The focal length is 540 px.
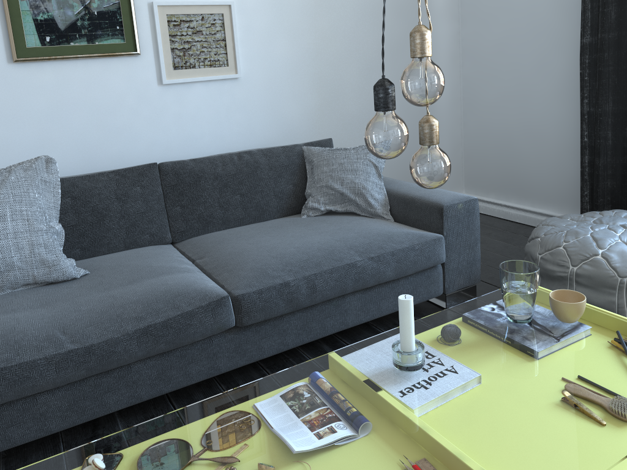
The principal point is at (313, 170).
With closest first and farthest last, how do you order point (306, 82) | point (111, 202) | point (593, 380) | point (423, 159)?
point (423, 159), point (111, 202), point (306, 82), point (593, 380)

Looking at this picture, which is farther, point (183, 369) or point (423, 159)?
point (183, 369)

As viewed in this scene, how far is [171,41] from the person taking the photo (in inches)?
109

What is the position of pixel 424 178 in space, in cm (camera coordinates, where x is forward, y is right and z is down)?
(95, 20, 1)

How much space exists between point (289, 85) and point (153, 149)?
86 centimetres

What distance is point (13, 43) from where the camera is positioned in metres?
2.40

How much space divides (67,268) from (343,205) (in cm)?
124

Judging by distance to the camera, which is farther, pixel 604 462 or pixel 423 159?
pixel 604 462

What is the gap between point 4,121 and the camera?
7.99 feet

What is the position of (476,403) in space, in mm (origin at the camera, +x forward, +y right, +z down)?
(10282, 3112, 4443)

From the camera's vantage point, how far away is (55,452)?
1.64 meters

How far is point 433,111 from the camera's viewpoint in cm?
370

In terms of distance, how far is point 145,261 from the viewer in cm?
214

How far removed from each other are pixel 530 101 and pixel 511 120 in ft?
0.63

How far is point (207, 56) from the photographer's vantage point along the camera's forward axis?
2.86m

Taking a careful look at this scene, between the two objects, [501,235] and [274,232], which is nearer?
[274,232]

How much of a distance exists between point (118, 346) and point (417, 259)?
1167 mm

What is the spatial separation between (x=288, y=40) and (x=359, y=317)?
1.67 meters

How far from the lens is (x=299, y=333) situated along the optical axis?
6.53ft

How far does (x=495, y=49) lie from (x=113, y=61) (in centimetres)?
234

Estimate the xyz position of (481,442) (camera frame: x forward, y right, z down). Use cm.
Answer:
(985, 307, 496)

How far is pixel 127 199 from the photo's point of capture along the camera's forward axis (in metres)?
2.35

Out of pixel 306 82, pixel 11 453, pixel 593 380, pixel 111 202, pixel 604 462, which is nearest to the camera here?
pixel 11 453
